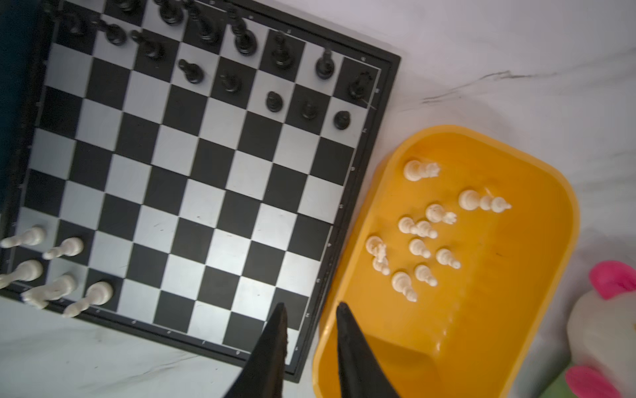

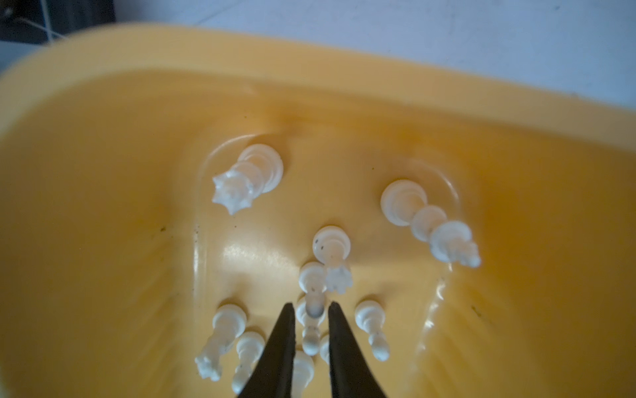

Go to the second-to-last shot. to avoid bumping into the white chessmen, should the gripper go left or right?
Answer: Right
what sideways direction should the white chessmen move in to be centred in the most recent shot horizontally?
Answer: Left
